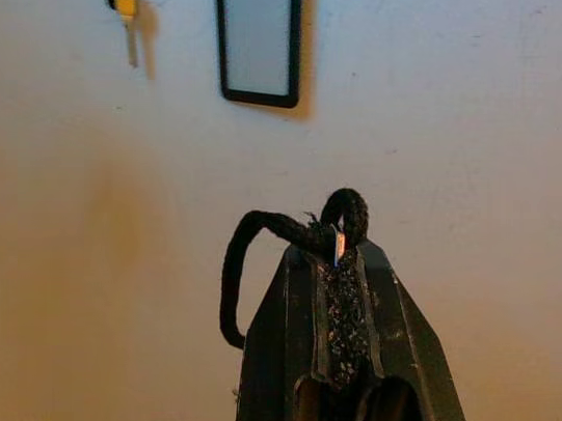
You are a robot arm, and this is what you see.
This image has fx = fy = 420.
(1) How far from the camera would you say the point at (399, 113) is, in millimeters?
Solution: 249
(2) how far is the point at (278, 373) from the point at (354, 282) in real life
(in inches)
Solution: 0.9
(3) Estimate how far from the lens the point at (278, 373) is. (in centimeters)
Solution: 6.9
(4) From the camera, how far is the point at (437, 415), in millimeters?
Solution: 64
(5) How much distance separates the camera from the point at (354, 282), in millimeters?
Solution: 83
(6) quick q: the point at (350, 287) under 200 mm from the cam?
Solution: Yes.
